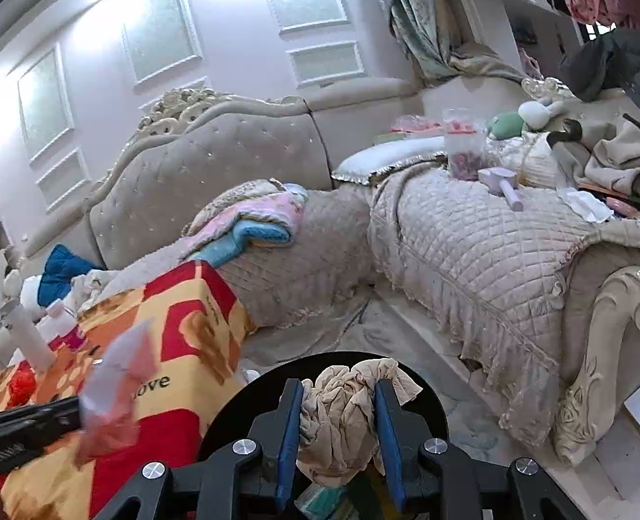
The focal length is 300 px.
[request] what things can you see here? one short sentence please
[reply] there's a tufted sofa, folded blankets, a pillow, a black bin, a clear plastic tub and some crumpled beige stuff between the gripper jaws.
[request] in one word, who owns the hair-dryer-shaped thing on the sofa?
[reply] unknown
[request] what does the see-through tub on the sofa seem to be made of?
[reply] clear plastic
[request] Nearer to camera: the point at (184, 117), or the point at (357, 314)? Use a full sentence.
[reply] Looking at the point at (184, 117) and the point at (357, 314), the camera sits closer to the point at (357, 314).
